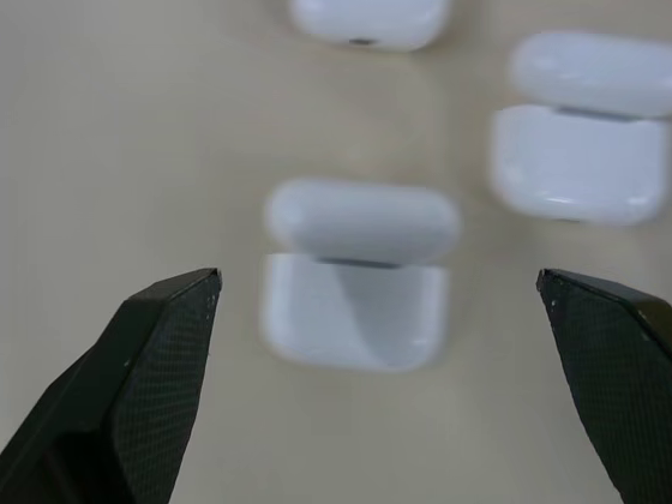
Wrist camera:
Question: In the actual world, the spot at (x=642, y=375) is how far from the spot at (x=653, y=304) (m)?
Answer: About 0.012 m.

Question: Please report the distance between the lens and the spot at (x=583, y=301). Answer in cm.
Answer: Its depth is about 8.5 cm.

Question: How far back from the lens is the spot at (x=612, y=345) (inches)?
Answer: The camera is 3.0 in from the spot at (x=612, y=345).

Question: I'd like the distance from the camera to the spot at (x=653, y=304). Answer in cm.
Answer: Roughly 7.3 cm.

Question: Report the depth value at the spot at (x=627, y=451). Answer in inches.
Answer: The spot at (x=627, y=451) sits about 2.8 in away.

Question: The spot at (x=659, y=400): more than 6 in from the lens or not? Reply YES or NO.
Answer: NO.

